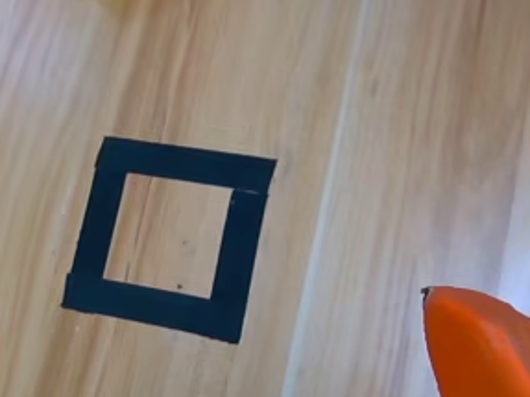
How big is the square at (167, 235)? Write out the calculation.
Real size ≈ 10.0 cm
Edge pixels: (150, 324), (185, 149)
Size in the image = sqrt((185 - 150)^2 + (324 - 149)^2) = 178 px
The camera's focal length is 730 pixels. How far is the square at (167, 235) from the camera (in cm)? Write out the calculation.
Distance = focal length * real size / size in the image = 730 * 10.0 / 178 = 41.0 cm
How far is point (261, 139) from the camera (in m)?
0.397
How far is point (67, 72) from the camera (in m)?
0.439
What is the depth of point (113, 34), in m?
0.436
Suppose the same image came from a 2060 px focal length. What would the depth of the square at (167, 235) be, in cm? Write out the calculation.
Distance = focal length * real size / size in the image = 2060 * 10.0 / 178 = 115.7 cm
